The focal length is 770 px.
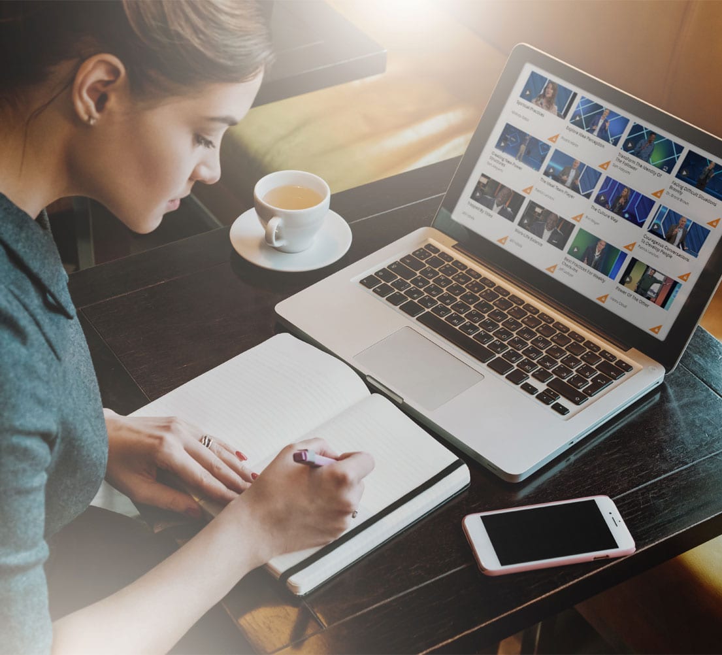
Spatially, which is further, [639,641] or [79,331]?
[639,641]

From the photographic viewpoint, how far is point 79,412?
63 cm

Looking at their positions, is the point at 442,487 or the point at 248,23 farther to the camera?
the point at 442,487

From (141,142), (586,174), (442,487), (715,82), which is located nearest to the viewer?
(141,142)

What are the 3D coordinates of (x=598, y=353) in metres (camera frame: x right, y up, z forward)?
(0.27, -0.03, 0.88)

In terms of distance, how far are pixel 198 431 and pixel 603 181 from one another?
536 mm

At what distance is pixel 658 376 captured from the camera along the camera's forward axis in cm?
85

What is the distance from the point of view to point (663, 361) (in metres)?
0.86

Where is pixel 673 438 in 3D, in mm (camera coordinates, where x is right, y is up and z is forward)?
(329, -116, 810)

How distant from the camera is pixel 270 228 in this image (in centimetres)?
98

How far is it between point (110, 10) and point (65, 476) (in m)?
0.37

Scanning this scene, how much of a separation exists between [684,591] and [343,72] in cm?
102

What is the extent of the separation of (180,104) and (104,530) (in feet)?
1.55

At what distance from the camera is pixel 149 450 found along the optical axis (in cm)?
74

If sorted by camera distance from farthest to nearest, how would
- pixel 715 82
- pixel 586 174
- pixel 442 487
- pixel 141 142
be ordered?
pixel 715 82, pixel 586 174, pixel 442 487, pixel 141 142

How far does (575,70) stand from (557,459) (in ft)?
1.49

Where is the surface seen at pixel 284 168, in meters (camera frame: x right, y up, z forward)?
(-0.16, 0.33, 1.61)

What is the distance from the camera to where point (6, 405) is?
1.69ft

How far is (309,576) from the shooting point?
0.64 meters

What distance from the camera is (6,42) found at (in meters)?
0.51

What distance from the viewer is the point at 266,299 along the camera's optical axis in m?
0.97

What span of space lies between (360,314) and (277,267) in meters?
0.14
